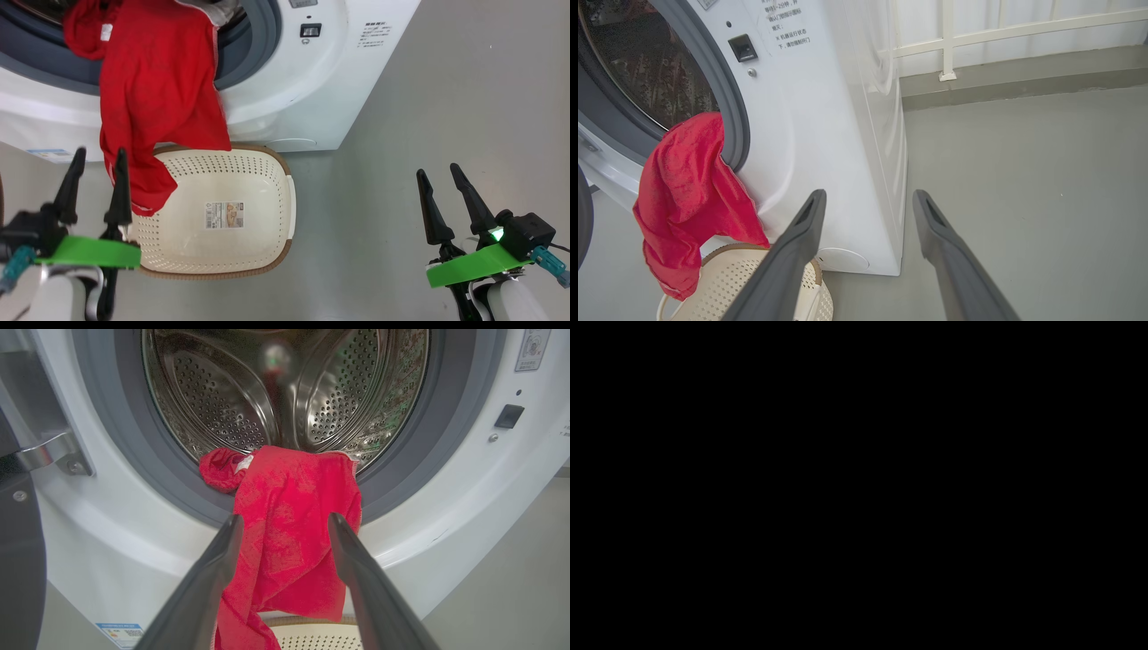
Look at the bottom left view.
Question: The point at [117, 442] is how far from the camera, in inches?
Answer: About 7.4 in.

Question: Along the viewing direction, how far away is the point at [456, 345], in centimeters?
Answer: About 18.8 cm.

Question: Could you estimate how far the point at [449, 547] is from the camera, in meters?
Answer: About 0.269 m.

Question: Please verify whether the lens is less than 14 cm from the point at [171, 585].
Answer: No.

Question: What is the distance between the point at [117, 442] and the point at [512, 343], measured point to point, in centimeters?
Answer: About 34.0 cm.

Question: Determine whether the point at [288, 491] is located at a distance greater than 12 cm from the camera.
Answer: Yes.

